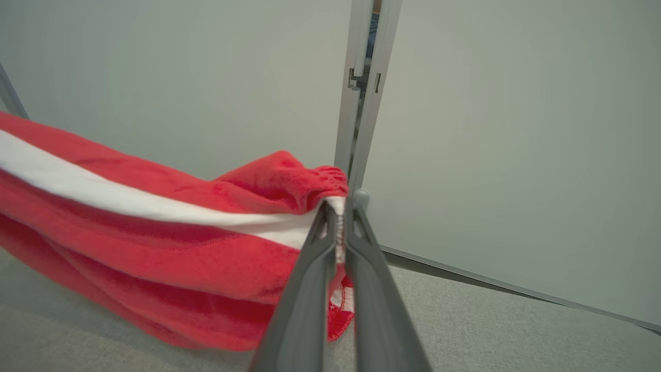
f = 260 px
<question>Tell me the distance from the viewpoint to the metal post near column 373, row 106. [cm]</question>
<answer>51.4 centimeters.</answer>
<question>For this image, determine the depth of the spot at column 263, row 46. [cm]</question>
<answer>49.2 centimeters.</answer>
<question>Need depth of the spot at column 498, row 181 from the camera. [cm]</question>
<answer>53.4 centimeters.</answer>
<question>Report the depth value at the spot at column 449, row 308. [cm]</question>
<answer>26.2 centimeters.</answer>
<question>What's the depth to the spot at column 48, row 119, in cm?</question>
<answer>70.2 centimeters.</answer>
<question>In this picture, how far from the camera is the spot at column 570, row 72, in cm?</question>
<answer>40.6 centimeters.</answer>
